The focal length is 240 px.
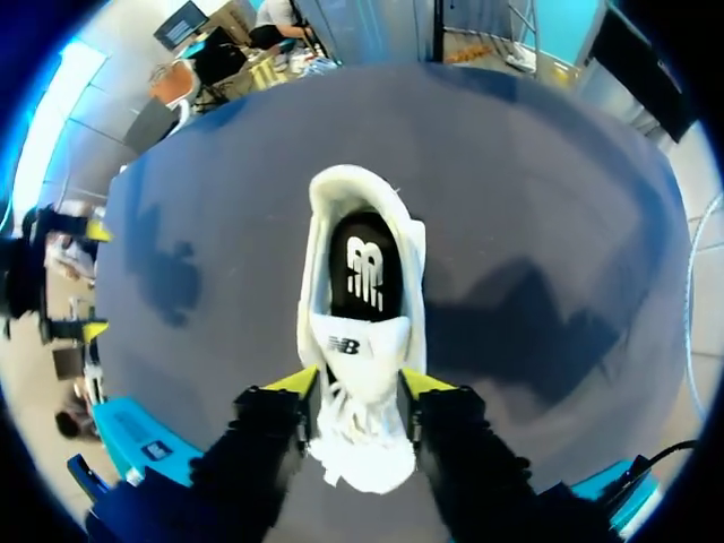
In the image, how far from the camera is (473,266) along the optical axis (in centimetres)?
21.4

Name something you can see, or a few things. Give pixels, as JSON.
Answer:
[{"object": "tongue", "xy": [361, 354]}]

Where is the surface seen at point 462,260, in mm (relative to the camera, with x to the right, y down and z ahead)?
(99, -15, 217)

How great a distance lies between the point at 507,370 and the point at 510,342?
30 millimetres

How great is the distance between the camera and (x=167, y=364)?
0.29 meters

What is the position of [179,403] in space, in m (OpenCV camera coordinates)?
(-0.316, 0.221, 0.283)

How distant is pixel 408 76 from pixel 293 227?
0.27 m

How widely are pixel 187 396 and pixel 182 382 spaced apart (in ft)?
0.08

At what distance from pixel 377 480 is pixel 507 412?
0.15m

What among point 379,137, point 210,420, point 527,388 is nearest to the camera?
point 527,388

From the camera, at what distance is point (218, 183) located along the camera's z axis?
288 mm

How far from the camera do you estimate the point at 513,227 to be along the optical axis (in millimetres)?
208

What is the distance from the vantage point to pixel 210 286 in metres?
0.28

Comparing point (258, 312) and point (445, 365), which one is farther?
point (258, 312)

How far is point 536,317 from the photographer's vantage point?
196 millimetres

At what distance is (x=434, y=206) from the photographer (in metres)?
0.23

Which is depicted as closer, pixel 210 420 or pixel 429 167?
pixel 429 167

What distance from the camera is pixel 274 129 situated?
0.903ft
